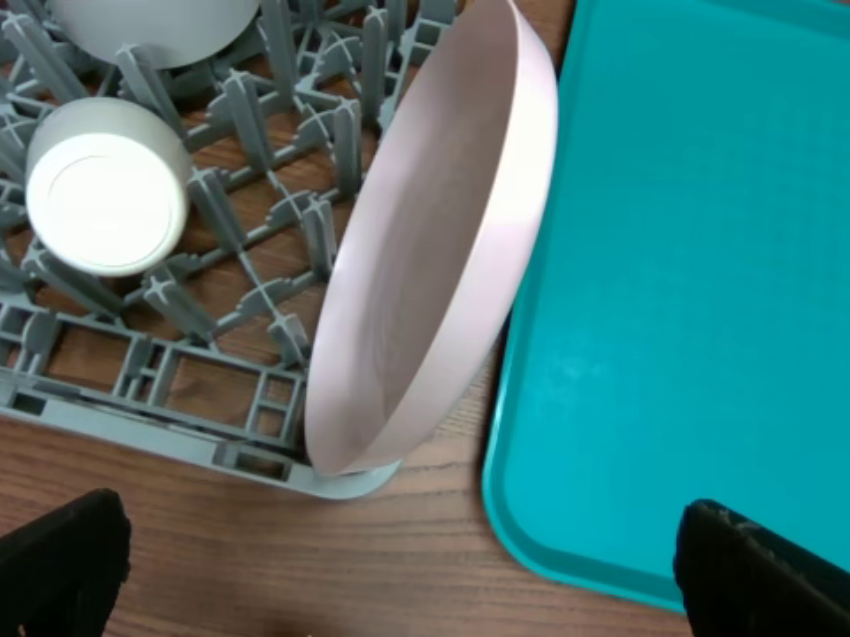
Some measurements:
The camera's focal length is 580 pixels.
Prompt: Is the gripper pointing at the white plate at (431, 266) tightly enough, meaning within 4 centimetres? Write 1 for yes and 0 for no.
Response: 1

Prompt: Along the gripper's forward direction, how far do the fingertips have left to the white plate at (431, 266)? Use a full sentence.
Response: The gripper's remaining advance to be level with the white plate at (431, 266) is 15.6 centimetres.

